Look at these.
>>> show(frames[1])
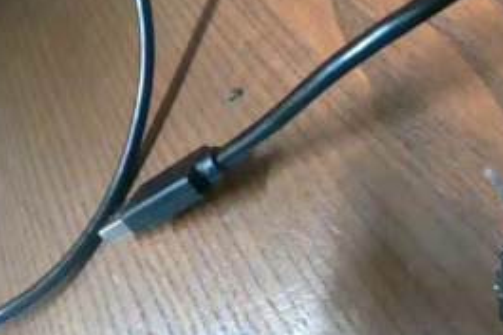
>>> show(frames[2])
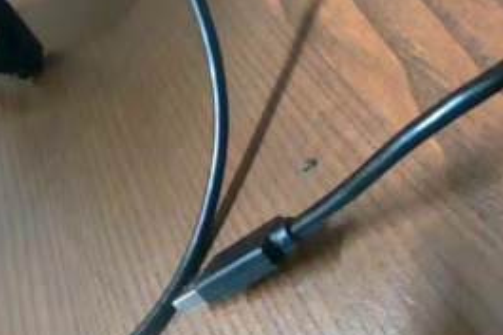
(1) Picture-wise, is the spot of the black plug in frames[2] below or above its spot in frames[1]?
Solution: Below
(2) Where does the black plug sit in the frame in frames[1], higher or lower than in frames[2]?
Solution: Higher
